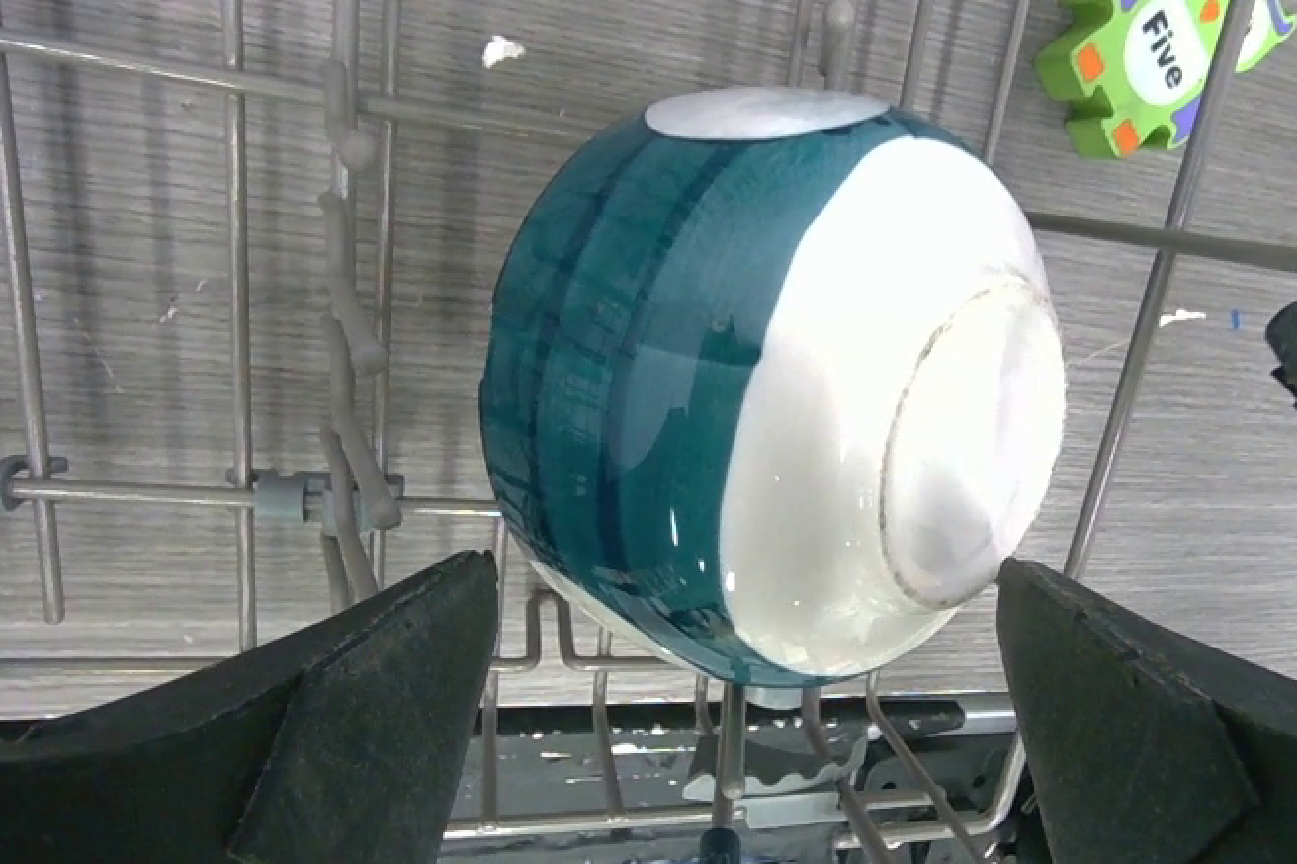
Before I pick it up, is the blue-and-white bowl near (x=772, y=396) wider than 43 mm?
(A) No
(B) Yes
(B) Yes
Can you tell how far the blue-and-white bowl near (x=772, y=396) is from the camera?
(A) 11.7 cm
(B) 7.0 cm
(A) 11.7 cm
